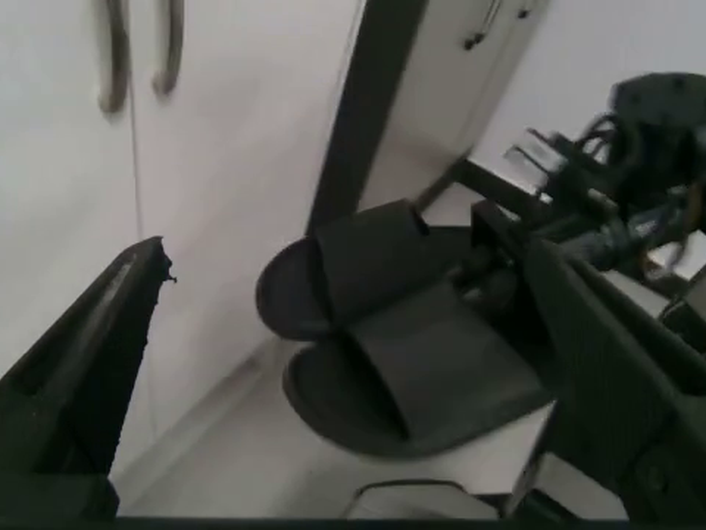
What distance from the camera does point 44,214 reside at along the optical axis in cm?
28.4

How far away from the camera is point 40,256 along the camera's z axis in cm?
29.2

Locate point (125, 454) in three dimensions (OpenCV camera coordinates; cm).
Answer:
(-24.5, 20.3, 48.2)

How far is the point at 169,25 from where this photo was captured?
317 millimetres

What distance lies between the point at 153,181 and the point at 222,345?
0.254m

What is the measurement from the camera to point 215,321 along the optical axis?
1.709 feet

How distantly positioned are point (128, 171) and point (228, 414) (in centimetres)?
60.0

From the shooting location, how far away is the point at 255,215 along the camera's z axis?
0.506 metres

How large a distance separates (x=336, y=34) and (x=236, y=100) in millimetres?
165

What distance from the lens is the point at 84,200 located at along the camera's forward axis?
0.308 meters

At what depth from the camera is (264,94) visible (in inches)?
17.59

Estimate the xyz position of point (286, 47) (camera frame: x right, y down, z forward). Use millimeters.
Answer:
(-66, -209, 452)

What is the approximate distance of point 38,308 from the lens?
1.001 ft

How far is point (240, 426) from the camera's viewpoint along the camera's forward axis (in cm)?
83.6

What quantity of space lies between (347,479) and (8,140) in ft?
2.615

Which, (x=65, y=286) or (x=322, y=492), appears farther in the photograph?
(x=322, y=492)

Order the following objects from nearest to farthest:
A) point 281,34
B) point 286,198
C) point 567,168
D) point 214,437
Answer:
point 567,168
point 281,34
point 286,198
point 214,437

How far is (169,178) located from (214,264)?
0.404 ft

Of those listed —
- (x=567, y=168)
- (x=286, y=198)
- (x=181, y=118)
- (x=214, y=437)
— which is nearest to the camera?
(x=567, y=168)

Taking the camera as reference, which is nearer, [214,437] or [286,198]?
[286,198]

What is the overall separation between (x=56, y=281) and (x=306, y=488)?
2.195 ft

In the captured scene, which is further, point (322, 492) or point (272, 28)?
point (322, 492)

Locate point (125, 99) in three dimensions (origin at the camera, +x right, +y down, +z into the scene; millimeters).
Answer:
(-155, -113, 308)
